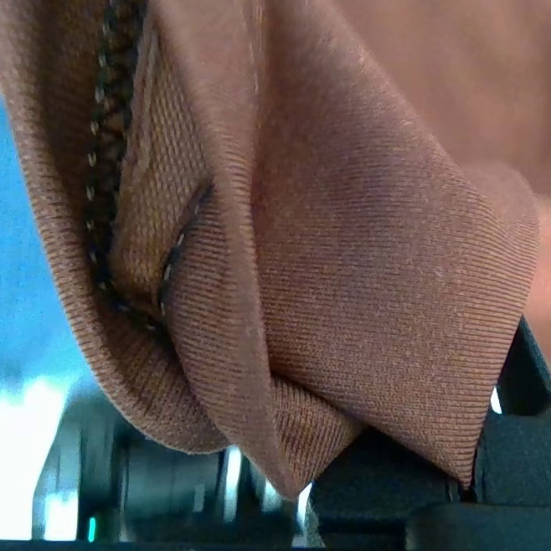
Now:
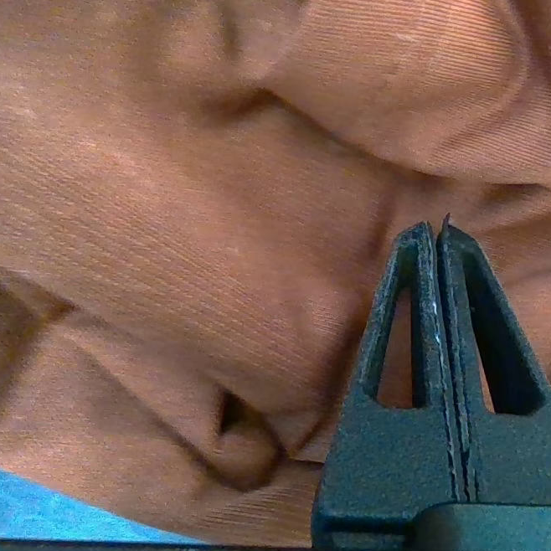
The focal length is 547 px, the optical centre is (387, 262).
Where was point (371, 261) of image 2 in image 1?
out of view
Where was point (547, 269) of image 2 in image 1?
out of view
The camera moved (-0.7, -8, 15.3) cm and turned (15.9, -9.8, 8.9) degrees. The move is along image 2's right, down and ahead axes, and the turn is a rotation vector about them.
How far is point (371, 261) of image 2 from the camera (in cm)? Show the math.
Same point in image 1: out of view, so can't triangulate
Depth ≈ 12.1 cm
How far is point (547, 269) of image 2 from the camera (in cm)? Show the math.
Same point in image 1: out of view, so can't triangulate
Depth ≈ 12.6 cm
